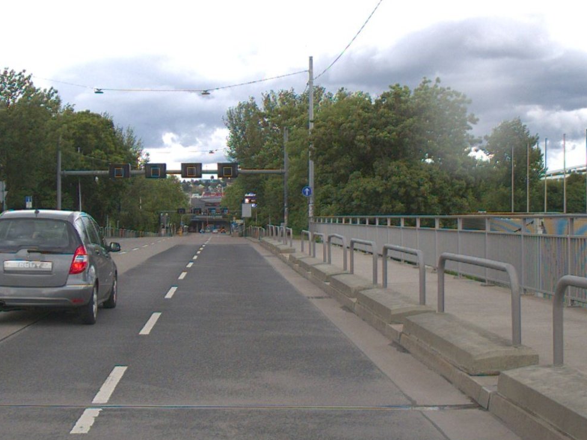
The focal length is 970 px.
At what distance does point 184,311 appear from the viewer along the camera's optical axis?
15.8 meters

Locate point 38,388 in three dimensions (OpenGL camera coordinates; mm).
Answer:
(-2299, -1448, -8676)

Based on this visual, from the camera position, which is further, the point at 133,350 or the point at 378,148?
the point at 378,148

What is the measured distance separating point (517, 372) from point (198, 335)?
19.0 ft

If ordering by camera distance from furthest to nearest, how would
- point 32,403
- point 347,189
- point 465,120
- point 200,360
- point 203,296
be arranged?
point 465,120 → point 347,189 → point 203,296 → point 200,360 → point 32,403

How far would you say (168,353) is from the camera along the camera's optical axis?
10.8 m

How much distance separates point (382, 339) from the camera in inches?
493

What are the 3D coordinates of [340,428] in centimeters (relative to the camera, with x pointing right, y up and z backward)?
(35, -147, -718)

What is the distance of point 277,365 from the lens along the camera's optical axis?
10.3m

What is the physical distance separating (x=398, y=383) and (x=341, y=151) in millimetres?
47109

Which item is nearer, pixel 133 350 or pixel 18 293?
pixel 133 350

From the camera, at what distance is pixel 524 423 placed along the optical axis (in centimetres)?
726

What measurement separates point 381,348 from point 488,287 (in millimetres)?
7611

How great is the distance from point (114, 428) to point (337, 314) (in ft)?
28.9

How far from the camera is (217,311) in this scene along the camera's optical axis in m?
16.0

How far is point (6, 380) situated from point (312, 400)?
288 centimetres

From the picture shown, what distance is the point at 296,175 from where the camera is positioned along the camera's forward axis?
7590cm

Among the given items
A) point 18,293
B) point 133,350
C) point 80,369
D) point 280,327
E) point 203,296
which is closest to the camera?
point 80,369

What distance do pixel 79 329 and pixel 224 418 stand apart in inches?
236

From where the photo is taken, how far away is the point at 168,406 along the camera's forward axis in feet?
25.9

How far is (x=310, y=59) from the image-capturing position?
6154 centimetres

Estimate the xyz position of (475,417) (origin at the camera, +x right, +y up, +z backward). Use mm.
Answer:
(1429, -1479, -7724)
